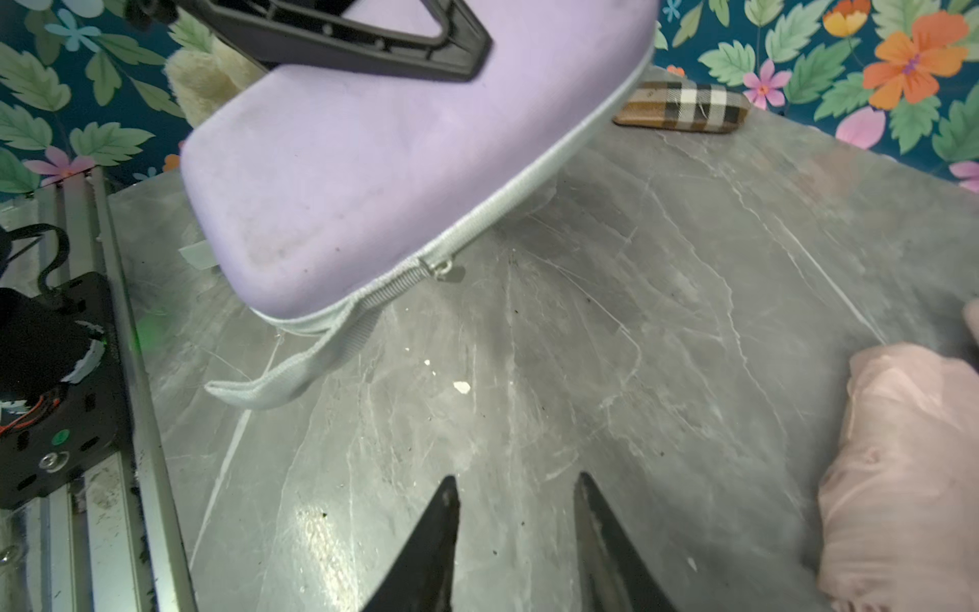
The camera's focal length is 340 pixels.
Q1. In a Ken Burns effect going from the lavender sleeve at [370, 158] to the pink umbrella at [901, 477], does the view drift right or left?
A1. right

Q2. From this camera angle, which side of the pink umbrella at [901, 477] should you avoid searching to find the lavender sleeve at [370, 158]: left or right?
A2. right

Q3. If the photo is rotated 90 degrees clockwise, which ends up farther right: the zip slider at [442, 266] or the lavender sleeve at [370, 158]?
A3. the lavender sleeve

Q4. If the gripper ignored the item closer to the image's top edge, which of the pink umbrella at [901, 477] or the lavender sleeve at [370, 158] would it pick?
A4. the pink umbrella

